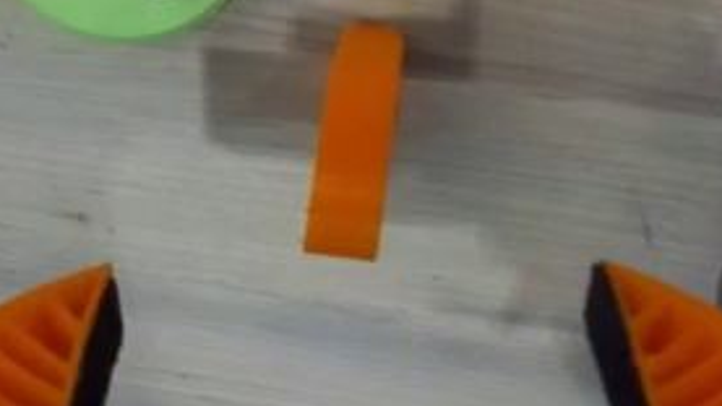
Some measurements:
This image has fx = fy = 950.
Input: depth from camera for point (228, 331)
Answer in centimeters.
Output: The camera is 36.1 cm from point (228, 331).
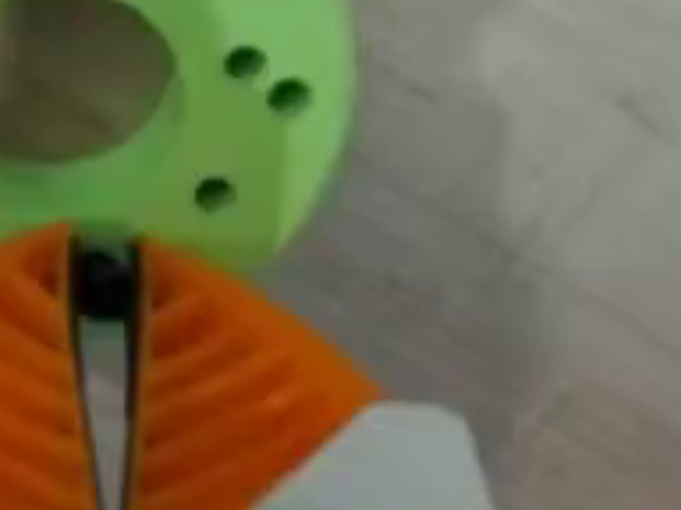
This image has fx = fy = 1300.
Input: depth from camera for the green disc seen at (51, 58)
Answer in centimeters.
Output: The camera is 19.4 cm from the green disc seen at (51, 58).
